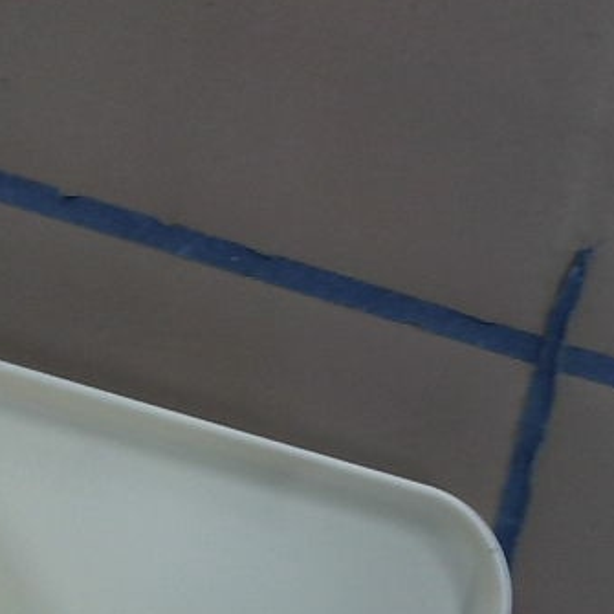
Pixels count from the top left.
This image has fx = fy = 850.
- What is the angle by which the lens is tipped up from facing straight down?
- 14 degrees
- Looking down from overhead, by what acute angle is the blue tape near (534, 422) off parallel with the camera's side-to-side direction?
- 73 degrees
